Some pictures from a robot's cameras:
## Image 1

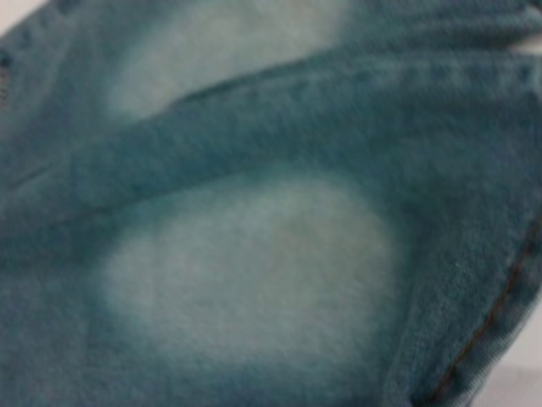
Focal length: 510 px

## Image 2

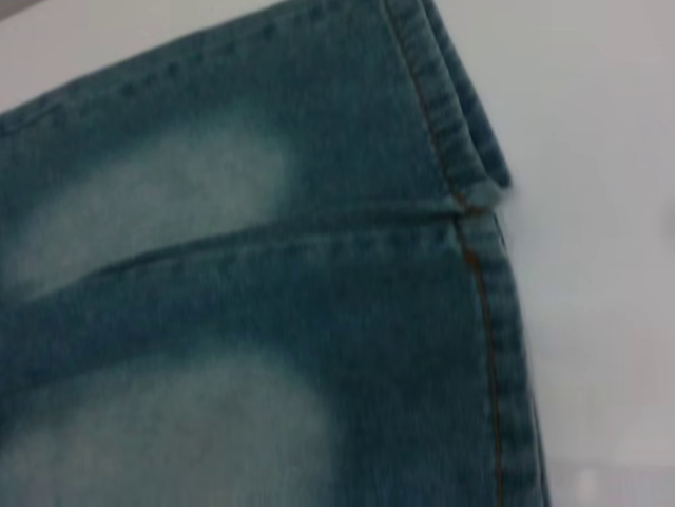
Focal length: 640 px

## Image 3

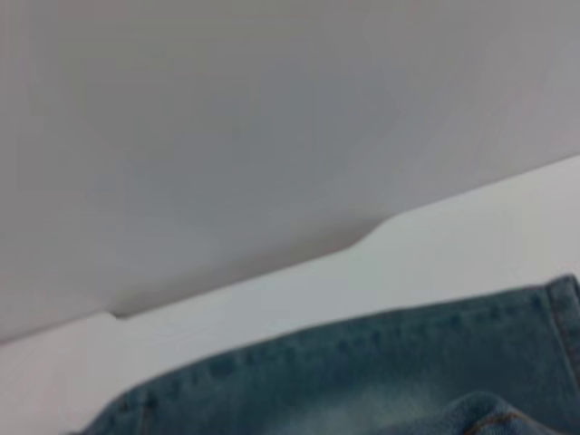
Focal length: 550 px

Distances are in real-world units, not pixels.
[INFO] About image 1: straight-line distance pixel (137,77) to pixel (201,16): 59 millimetres.
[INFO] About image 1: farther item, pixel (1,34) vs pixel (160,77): Pixel (1,34).
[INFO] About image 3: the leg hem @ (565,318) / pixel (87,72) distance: 376 millimetres.
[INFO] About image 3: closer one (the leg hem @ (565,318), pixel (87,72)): The leg hem @ (565,318).
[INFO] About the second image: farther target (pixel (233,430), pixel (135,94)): Pixel (135,94).
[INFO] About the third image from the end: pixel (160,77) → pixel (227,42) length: 53 millimetres.
